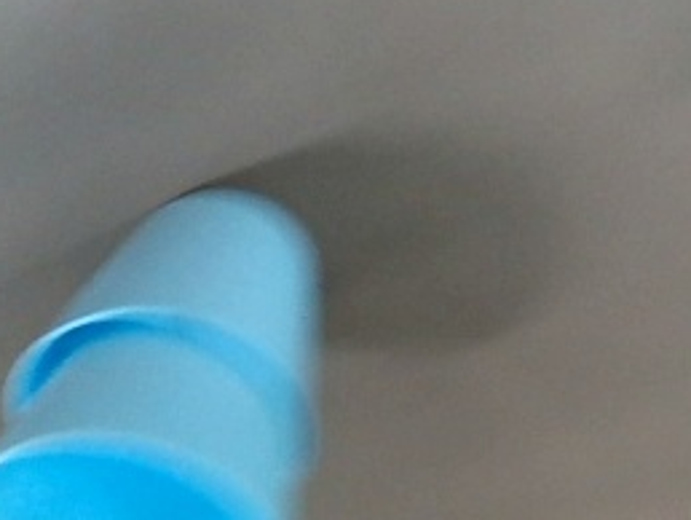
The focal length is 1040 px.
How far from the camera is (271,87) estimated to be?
1.024 ft

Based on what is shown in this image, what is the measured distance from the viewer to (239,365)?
0.238 metres

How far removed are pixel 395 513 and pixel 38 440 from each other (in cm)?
22.2

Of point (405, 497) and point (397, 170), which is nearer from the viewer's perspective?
point (397, 170)

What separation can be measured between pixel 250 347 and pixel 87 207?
0.386 ft

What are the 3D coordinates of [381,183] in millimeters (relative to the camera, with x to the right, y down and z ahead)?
(12, -24, 325)

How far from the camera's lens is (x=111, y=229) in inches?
13.38

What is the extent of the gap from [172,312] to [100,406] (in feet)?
0.129

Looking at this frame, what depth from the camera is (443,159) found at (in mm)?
318

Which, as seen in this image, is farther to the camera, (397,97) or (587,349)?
(587,349)

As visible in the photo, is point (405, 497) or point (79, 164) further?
point (405, 497)

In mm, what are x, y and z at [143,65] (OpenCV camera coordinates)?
(-60, -58, 311)

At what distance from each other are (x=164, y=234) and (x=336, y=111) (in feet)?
0.211

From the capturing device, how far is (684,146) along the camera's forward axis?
12.01 inches

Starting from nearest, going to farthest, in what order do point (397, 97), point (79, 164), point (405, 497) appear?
point (397, 97) < point (79, 164) < point (405, 497)

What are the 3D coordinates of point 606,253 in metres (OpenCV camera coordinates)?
(0.083, -0.002, 0.327)

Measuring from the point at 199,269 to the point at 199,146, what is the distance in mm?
68

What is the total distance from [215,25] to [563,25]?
101 millimetres

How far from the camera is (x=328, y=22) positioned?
30.0 centimetres

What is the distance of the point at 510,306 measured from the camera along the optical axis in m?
0.342

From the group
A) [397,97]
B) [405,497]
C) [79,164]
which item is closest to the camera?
[397,97]

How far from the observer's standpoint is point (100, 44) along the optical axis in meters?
0.309

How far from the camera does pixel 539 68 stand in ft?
0.980
